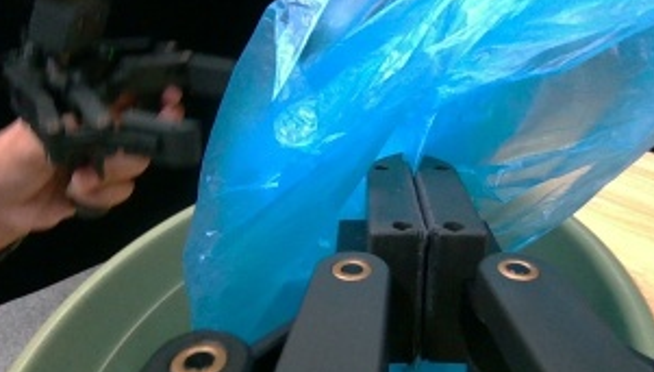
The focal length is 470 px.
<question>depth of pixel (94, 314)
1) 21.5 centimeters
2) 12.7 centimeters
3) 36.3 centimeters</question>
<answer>1) 21.5 centimeters</answer>
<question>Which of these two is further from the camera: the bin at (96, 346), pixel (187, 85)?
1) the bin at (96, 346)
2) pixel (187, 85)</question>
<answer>2) pixel (187, 85)</answer>
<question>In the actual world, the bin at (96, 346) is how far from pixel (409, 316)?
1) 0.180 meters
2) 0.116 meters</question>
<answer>1) 0.180 meters</answer>
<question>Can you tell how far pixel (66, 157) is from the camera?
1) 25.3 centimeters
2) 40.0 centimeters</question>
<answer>1) 25.3 centimeters</answer>
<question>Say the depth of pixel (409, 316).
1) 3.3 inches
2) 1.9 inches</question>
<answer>1) 3.3 inches</answer>
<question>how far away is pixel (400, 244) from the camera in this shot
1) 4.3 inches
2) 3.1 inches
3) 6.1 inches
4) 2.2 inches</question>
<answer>2) 3.1 inches</answer>
